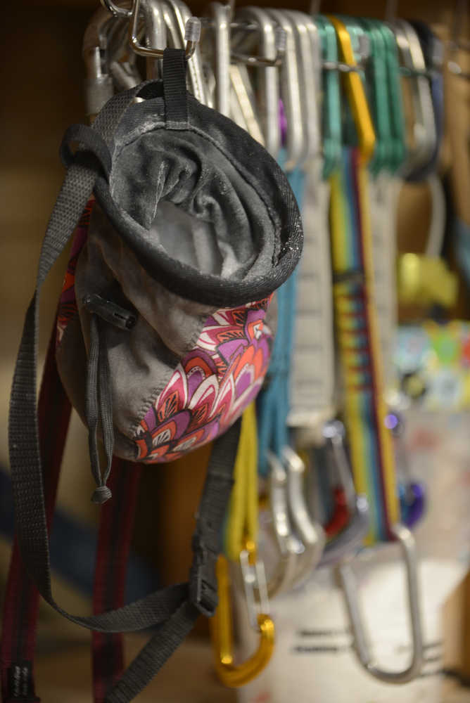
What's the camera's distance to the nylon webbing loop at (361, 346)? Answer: 77.9cm.
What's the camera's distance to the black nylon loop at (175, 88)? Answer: 60.7cm.
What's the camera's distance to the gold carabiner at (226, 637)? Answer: 74.4cm.
